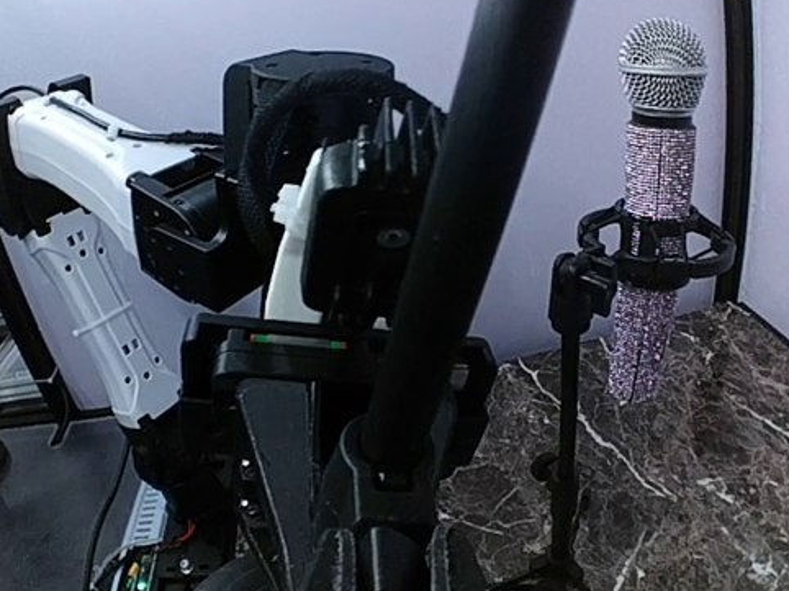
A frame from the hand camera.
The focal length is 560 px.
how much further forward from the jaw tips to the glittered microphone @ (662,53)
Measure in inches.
8.4 in

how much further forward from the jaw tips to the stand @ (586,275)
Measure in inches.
6.8 in

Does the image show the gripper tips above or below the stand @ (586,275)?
Below

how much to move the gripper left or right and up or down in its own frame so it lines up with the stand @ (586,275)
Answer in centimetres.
Right by 9.4 cm, down by 2.8 cm

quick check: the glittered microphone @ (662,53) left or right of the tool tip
Right

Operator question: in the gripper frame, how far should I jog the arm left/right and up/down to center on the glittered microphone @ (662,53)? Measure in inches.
Right by 5.4 in, up by 3.1 in

